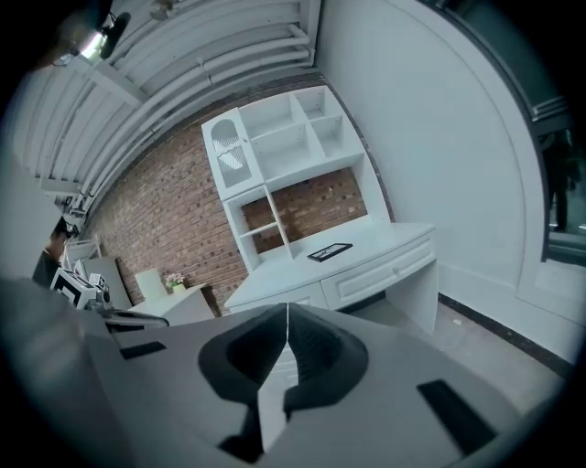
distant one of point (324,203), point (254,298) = point (324,203)
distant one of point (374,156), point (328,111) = point (374,156)
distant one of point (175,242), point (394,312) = point (175,242)
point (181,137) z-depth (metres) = 1.05
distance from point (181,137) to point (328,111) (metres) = 1.48
